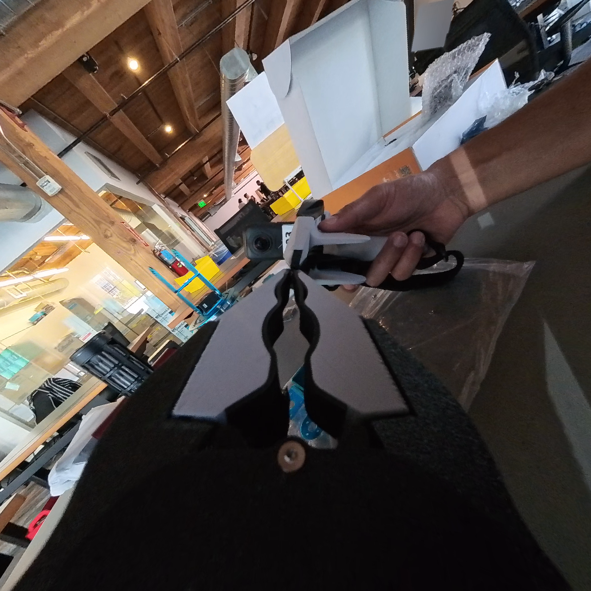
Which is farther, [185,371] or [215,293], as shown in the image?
[215,293]

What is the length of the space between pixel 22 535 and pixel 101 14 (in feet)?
13.196

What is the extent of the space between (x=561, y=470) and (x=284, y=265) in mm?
552

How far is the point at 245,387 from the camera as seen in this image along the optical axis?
2.74 inches

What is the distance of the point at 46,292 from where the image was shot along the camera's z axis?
3890 millimetres

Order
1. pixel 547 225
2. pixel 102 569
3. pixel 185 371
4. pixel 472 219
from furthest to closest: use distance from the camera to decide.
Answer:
pixel 472 219, pixel 547 225, pixel 185 371, pixel 102 569

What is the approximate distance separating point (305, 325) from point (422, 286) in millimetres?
197

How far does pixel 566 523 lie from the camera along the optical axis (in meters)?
0.102

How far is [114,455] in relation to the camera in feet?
0.180

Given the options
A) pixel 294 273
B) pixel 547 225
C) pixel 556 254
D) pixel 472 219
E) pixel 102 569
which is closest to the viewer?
pixel 102 569

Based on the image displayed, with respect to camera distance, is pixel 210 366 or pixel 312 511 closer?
pixel 312 511

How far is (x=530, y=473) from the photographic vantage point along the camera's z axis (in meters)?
0.118

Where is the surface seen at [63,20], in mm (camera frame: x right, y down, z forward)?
(-1785, -2122, 1911)

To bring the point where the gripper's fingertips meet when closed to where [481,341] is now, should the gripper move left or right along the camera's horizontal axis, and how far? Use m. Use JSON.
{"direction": "right", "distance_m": 0.135}

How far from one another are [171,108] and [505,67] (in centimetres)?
548.2

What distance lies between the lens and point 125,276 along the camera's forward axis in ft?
13.184

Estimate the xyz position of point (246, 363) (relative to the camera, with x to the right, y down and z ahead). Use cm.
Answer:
(-1.5, 2.1, 7.7)

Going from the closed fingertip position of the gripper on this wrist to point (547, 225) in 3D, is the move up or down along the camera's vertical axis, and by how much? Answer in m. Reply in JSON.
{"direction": "up", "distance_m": 0.047}

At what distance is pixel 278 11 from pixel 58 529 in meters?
6.252

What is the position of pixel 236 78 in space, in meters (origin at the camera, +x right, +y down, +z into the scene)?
(-0.895, -3.313, 3.783)

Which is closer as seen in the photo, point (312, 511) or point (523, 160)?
point (312, 511)

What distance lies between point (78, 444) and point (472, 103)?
0.963 metres

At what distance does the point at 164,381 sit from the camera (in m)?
0.071

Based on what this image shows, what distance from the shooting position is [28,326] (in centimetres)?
374.4

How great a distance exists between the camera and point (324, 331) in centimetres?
9.0

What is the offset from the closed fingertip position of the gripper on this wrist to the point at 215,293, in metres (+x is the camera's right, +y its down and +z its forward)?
(-0.160, 0.010, 0.342)

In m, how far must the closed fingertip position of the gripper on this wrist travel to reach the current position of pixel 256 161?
1.341
